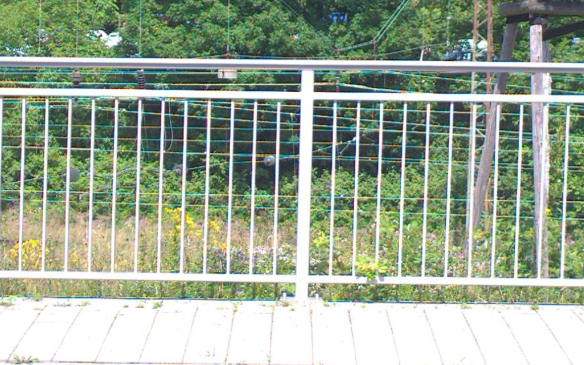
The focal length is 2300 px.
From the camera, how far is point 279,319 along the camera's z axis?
36.9 ft

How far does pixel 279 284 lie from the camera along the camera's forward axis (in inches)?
502

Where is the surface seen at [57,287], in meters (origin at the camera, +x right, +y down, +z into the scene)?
(-1.26, 0.56, 12.35)

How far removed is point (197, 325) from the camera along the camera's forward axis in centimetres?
1113

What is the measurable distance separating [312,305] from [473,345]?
1350mm

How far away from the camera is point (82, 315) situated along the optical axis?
37.3 ft

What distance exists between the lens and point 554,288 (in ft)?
42.1

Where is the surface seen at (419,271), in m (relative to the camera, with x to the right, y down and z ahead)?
(0.69, 0.48, 12.52)

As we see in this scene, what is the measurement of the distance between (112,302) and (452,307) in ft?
5.73

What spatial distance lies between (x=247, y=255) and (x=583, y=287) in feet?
6.43

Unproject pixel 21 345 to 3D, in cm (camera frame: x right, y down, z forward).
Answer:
(-124, 74, 1052)

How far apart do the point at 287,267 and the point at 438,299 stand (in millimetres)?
874

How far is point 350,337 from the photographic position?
425 inches

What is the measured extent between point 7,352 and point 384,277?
3.31 m

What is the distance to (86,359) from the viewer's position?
1035 centimetres

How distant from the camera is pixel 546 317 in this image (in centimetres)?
1157

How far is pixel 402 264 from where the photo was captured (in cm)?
1270
